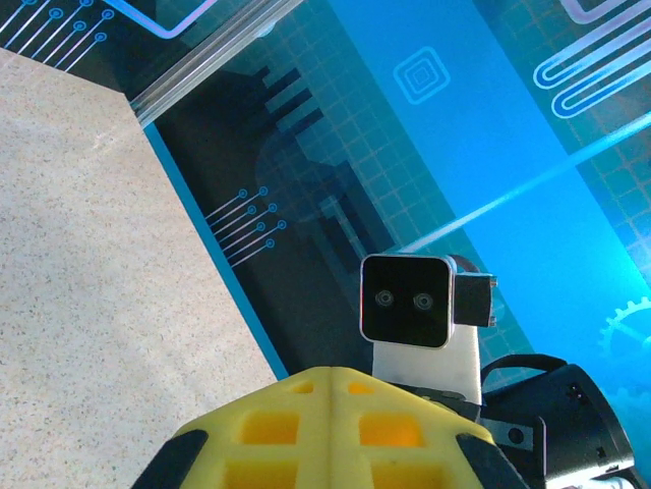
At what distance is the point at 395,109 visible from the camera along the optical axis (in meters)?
0.679

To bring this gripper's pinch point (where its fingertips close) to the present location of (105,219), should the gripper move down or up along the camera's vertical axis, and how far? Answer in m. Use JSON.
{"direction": "up", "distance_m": 0.068}

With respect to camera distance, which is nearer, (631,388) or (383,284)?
(383,284)

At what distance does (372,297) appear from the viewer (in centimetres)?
18.9

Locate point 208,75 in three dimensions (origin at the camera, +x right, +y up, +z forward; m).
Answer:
(-0.227, 0.324, 0.761)

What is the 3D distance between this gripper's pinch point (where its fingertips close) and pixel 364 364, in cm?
66.0

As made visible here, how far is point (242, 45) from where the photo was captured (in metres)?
0.733

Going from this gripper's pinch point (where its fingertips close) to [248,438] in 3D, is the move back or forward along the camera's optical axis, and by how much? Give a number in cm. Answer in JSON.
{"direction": "back", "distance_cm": 2.4}

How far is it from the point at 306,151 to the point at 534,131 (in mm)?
380

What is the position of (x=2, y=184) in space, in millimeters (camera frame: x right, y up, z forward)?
(-355, 65, 431)

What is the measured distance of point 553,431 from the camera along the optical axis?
207 millimetres

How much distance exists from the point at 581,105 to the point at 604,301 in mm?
305

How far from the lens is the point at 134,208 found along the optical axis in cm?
60.5

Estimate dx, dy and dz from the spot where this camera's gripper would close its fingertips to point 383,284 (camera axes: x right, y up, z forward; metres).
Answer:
(0.026, 0.015, 0.094)

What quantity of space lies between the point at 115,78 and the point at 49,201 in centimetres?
33.6

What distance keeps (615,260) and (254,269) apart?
0.609 meters

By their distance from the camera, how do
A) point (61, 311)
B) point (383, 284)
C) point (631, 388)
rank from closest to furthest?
1. point (383, 284)
2. point (61, 311)
3. point (631, 388)

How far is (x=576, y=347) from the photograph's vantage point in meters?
0.629

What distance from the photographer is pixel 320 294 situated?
2.417 feet

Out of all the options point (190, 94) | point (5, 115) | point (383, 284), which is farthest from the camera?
point (190, 94)

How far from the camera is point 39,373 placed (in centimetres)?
36.6

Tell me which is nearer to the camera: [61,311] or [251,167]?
[61,311]

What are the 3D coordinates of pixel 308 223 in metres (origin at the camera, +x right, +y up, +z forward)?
(-0.031, 0.038, 0.735)

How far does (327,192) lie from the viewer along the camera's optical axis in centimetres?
72.1

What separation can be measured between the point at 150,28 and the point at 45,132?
0.826 ft

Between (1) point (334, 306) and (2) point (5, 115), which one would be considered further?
(1) point (334, 306)

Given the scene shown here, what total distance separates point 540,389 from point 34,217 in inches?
20.38
